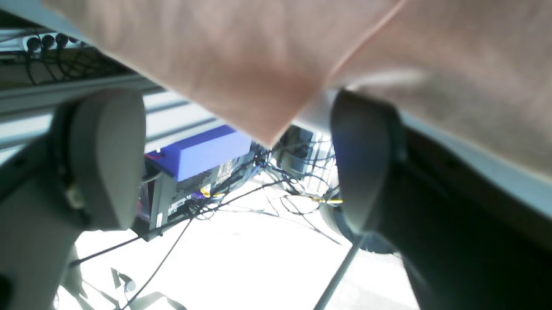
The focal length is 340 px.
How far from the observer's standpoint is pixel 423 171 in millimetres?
71

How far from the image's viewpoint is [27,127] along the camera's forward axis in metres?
0.216

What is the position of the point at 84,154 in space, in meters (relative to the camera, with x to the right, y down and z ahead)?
(-0.042, 0.000, 0.070)

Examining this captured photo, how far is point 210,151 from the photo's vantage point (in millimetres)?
396

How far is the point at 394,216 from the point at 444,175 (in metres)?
0.016

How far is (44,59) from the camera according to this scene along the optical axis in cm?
99.2

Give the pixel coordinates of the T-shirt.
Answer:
(236, 33)

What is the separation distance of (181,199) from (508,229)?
712mm

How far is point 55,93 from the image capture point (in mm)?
247

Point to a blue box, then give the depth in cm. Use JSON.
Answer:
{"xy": [205, 149], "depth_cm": 38.8}

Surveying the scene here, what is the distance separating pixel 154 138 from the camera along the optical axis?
323mm

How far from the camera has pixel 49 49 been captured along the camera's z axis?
99.5cm

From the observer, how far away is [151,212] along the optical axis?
0.661m

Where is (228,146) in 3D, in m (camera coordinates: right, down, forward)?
(-0.060, -0.011, 0.421)
